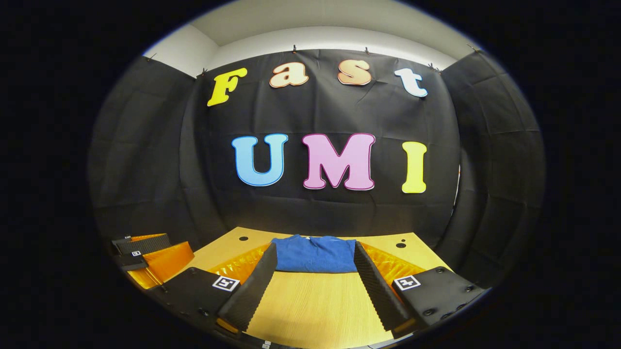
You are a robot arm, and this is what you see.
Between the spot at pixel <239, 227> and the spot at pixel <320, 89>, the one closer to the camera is the spot at pixel <320, 89>.
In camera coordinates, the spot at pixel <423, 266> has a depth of 438 mm.
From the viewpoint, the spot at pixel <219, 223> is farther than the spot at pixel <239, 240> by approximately 173 mm.
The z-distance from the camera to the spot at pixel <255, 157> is 811 mm.
